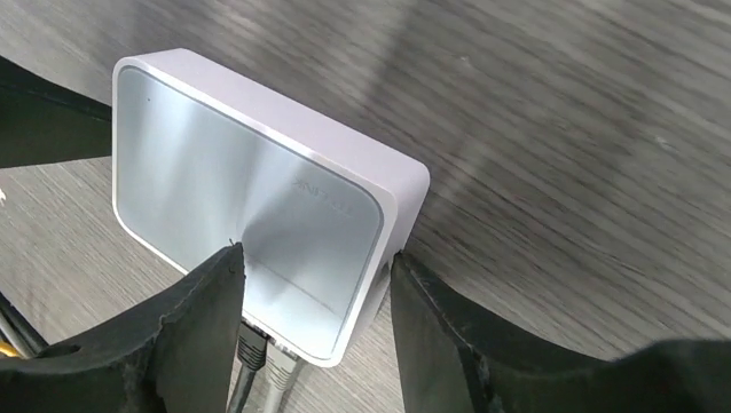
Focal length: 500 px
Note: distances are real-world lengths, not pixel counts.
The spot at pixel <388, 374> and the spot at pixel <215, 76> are 115 mm apart.
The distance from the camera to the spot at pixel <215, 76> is 147 mm.
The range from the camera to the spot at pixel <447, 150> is 133 mm.
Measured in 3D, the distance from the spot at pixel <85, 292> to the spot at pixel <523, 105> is 250 mm.
